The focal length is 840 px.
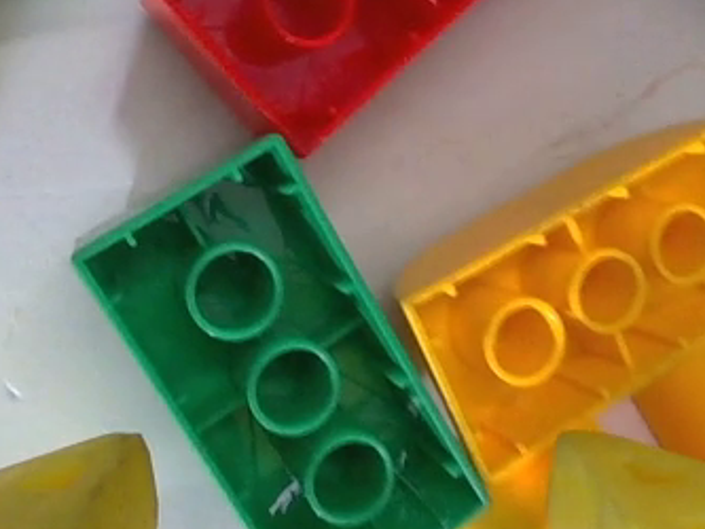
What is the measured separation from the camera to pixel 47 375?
5.02 inches

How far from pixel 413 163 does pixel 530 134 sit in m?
0.023

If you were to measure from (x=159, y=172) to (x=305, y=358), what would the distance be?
0.037m

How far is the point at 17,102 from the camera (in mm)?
121

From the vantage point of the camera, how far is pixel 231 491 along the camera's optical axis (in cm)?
11.3

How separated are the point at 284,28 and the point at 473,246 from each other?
0.147 ft

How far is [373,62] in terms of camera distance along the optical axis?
11.5 centimetres

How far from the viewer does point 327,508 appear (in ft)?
0.397

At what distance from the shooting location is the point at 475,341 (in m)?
0.126

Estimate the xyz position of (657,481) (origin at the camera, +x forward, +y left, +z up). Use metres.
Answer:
(0.081, -0.029, -0.020)

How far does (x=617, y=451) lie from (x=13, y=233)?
0.088m

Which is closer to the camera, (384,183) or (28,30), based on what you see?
(28,30)

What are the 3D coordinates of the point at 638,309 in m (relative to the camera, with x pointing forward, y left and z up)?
(0.133, -0.045, -0.007)

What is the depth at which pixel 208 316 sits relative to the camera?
0.115m

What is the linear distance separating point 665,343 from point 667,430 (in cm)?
2.7

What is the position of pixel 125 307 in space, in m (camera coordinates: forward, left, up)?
(0.108, 0.029, -0.005)

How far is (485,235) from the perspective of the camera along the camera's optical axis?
132 mm

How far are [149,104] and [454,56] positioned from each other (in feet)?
0.172

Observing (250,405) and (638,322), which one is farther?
(638,322)

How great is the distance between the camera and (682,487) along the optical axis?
0.079 meters
